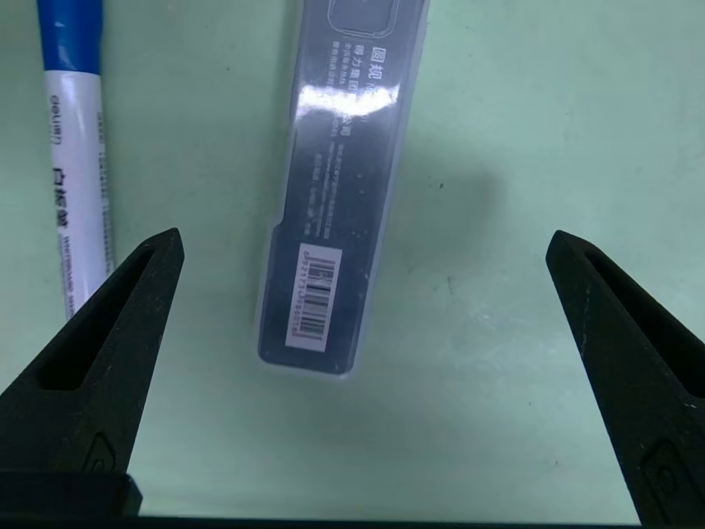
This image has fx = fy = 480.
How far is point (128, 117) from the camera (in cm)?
15.6
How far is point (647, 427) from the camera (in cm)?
8.5
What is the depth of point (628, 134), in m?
0.15
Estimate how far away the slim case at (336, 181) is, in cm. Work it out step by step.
Real span ≈ 3.1 cm
Edges: (287, 174), (390, 189)
Span in the image = √((390 − 287)² + (189 − 174)²) = 104 px
Distance from the camera = focal length × real span ÷ span in the image = 480 × 3.1 ÷ 104 = 14.3 cm
